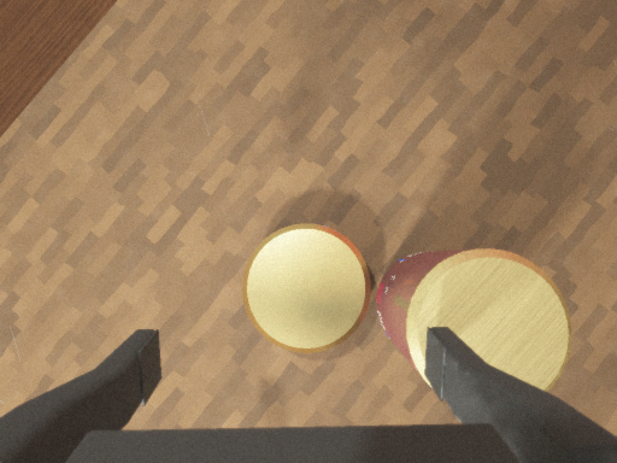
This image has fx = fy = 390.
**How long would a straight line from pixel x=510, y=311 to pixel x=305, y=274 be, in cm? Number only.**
12.2

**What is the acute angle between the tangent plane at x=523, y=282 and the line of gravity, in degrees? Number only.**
90

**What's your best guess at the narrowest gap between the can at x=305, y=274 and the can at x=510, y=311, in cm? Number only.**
0.8

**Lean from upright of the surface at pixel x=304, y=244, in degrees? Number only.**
90

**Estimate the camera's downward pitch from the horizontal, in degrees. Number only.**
86

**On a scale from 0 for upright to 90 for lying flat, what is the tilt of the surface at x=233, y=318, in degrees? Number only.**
90

